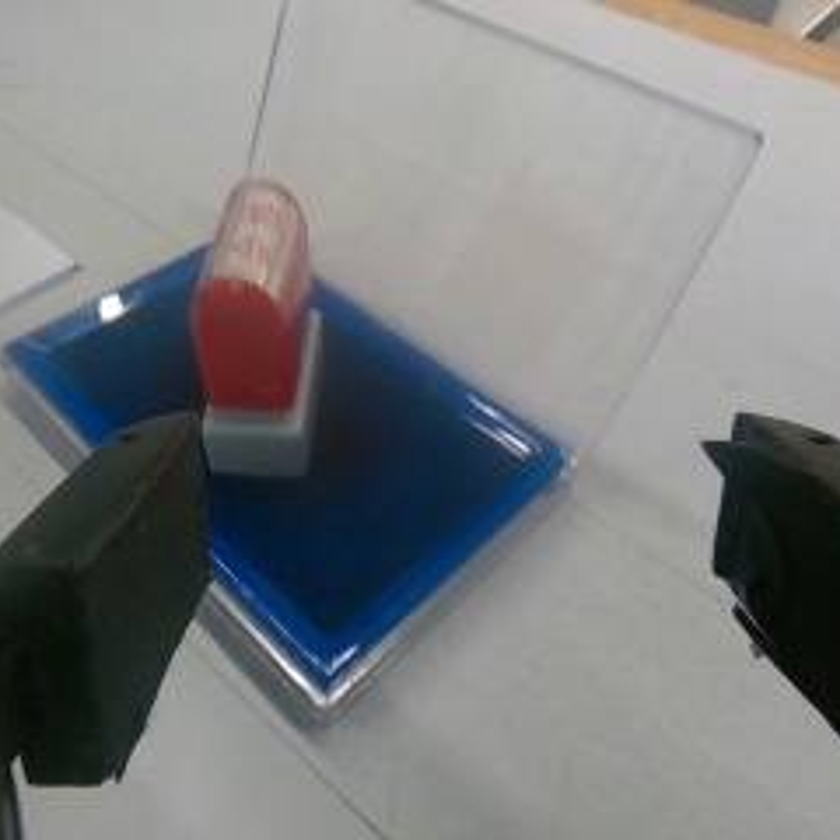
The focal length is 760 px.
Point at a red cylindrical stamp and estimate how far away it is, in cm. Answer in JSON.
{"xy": [253, 292], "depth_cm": 14.8}
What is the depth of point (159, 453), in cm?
8.5
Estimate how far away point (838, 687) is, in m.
0.079
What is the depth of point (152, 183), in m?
0.292
